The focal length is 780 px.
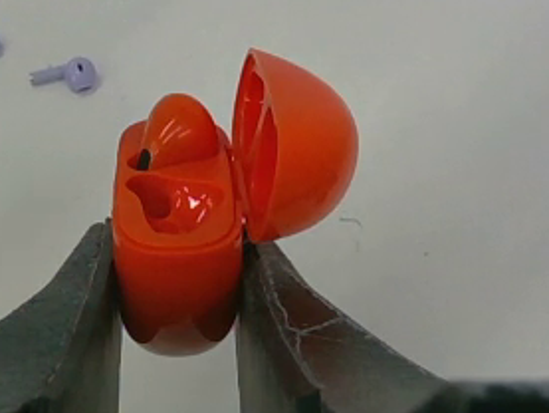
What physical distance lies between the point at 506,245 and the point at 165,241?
10.27 inches

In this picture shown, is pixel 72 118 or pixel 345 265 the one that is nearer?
pixel 345 265

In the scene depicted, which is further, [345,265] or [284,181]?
[345,265]

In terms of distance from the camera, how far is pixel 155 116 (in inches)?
5.34

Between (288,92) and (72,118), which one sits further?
(72,118)

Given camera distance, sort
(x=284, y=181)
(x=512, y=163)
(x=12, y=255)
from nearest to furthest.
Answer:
(x=284, y=181)
(x=12, y=255)
(x=512, y=163)

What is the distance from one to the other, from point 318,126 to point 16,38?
1.023 feet

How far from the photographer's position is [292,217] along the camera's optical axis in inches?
4.55

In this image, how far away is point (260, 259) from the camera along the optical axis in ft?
0.407

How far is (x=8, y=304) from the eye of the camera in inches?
11.80

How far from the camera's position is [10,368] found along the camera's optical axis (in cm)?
8.0

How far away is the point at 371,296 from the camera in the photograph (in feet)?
1.059

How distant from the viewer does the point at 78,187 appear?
1.103ft

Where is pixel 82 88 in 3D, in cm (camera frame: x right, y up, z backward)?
(-9.4, 5.7, -36.6)

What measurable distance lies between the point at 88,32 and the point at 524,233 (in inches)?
9.17

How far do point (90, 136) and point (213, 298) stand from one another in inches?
9.92

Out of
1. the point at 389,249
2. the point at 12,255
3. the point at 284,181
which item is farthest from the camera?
the point at 389,249

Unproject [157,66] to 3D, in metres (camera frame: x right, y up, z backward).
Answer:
(-0.059, 0.071, -0.384)

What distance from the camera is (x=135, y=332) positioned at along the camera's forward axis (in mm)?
123

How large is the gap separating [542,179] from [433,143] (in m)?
0.051

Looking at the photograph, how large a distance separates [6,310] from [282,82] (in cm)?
21.4

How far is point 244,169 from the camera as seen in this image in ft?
0.413

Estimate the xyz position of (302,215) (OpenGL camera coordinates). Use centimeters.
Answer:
(0.4, -0.1, -11.6)
